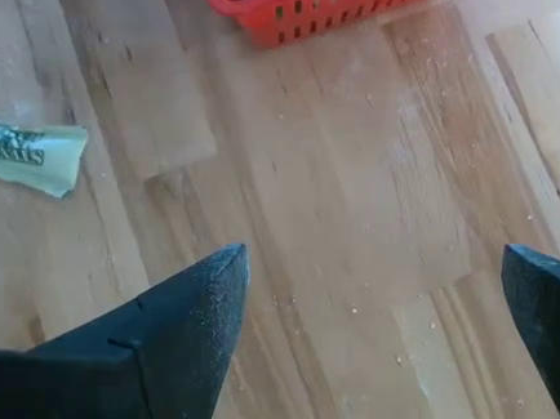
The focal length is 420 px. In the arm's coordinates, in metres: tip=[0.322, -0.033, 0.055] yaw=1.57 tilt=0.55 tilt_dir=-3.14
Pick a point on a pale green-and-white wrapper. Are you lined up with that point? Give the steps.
Pale green-and-white wrapper: at (31, 156)
Where the gripper would land: (366, 264)
Error right in the image ≈ -0.136 m
Error up in the image ≈ 0.042 m
Image right, in the arm's axes = (cos(yaw), sin(yaw)) = (cos(1.57), sin(1.57)) = (0.001, 1.000)
Image up, in the arm's axes = (-sin(yaw), cos(yaw)) = (-1.000, 0.001)
Move = error right · image right + error up · image up = -0.136 · (0.001, 1.000) + 0.042 · (-1.000, 0.001) = (-0.042, -0.136) m
New position = tip + move = (0.322, -0.033) + (-0.042, -0.136) = (0.280, -0.169) m
Distance to move = √((-0.042)² + (-0.136)²) = 0.142 m
Lined up (within 0.02 m)? 0.142 ≥ 0.02, so no
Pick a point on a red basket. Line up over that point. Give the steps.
Red basket: at (287, 13)
Where the gripper would land: (366, 264)
Error right in the image ≈ -0.030 m
Error up in the image ≈ 0.089 m
Image right, in the arm's axes = (cos(yaw), sin(yaw)) = (cos(1.57), sin(1.57)) = (0.001, 1.000)
Image up, in the arm's axes = (-sin(yaw), cos(yaw)) = (-1.000, 0.001)
Move = error right · image right + error up · image up = -0.030 · (0.001, 1.000) + 0.089 · (-1.000, 0.001) = (-0.089, -0.030) m
New position = tip + move = (0.322, -0.033) + (-0.089, -0.030) = (0.233, -0.063) m
Distance to move = √((-0.089)² + (-0.030)²) = 0.094 m
Already lined up (within 0.02 m)? 0.094 ≥ 0.02, so no
